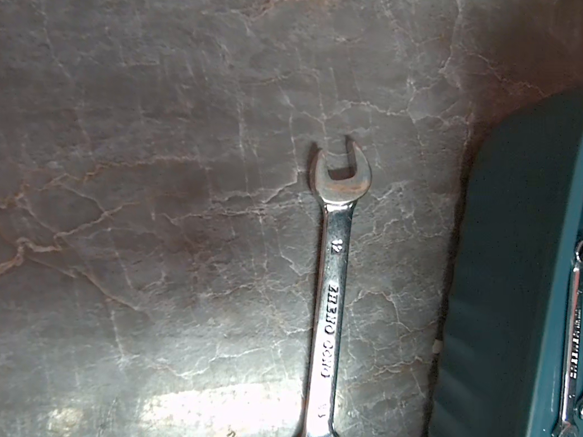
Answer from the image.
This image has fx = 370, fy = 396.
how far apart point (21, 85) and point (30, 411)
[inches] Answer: 4.4
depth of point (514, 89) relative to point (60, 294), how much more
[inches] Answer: 1.9
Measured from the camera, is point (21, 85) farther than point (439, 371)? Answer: no
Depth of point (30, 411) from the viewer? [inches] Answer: 5.4
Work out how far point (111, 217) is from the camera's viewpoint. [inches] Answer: 5.6
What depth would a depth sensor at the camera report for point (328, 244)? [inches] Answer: 6.3
